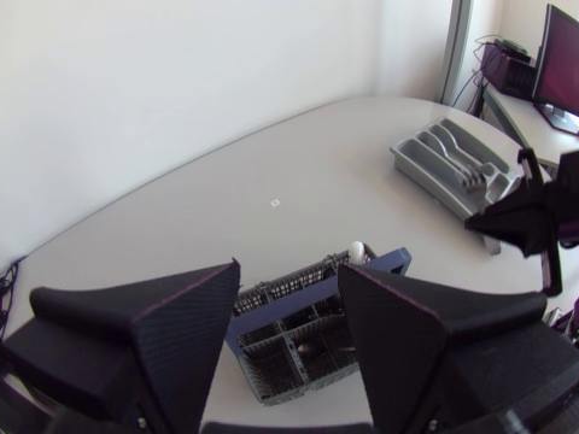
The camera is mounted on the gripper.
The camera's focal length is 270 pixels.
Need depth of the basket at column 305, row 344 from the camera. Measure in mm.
368 millimeters
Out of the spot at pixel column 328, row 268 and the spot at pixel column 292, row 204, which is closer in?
the spot at pixel column 328, row 268
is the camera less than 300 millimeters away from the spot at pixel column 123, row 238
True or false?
false
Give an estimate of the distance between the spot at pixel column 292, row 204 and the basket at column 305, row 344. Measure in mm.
314 millimeters
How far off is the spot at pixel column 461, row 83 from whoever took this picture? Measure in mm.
1148 millimeters
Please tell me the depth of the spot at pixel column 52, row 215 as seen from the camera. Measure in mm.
537 millimeters
